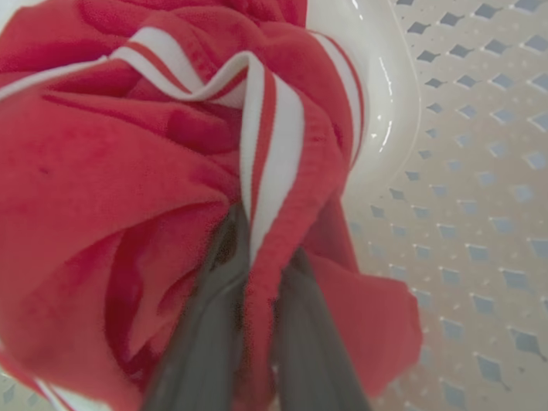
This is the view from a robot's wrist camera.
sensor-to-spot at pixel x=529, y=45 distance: 12.0 centimeters.
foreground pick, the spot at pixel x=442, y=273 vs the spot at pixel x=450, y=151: The spot at pixel x=442, y=273.
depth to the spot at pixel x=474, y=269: 13.9 centimeters.
